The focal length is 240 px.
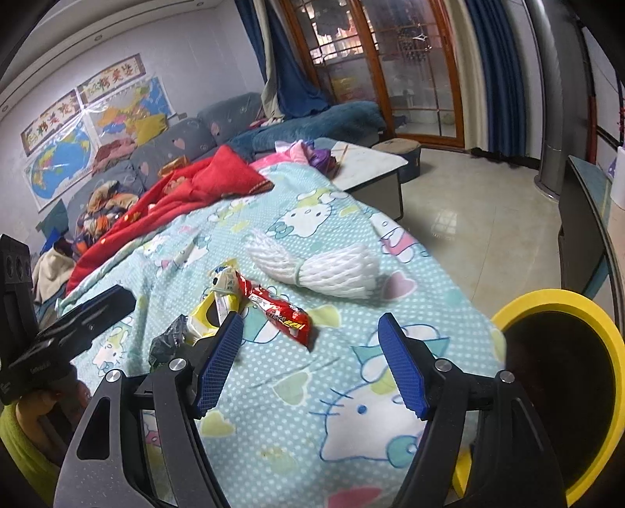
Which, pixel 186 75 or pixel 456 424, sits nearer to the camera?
pixel 456 424

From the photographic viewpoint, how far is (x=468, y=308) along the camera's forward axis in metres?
0.163

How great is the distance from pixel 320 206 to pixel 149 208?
1.864 ft

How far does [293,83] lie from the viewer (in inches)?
80.46

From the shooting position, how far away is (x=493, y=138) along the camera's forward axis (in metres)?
1.211

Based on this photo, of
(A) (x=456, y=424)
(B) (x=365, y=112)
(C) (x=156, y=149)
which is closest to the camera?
(A) (x=456, y=424)

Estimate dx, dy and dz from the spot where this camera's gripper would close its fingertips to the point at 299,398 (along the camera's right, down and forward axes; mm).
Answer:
(-9, 66, 23)

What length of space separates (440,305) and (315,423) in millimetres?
133

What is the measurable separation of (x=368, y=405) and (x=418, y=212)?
1.224 m

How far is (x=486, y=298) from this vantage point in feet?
2.297

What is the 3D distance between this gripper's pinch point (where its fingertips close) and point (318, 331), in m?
0.062

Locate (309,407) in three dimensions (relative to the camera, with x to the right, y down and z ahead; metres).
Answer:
(-0.001, 0.106, 0.145)

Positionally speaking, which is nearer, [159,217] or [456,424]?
[456,424]

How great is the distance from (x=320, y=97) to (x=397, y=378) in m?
2.619

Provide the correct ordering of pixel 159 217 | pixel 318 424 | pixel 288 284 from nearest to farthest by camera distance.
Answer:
pixel 318 424, pixel 288 284, pixel 159 217

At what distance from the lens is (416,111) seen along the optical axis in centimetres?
183.9

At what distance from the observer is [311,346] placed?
0.603ft

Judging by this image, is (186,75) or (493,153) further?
(186,75)

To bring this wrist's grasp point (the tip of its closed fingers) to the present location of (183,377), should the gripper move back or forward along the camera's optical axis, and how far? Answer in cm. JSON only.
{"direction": "back", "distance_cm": 6.1}

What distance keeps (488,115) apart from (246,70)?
2.941 meters

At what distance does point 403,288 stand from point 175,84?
3318mm

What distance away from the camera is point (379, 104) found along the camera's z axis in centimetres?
195.8

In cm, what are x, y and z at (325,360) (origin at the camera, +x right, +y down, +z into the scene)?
(1.1, 7.9, 17.0)

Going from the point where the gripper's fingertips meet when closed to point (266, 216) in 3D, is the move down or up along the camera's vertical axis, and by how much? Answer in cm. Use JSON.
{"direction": "up", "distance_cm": 10.2}

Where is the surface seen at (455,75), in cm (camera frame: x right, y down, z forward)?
(118.9, -148.8, 126.0)

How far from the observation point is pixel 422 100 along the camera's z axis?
5.608ft

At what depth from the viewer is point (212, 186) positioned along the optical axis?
1.610 ft
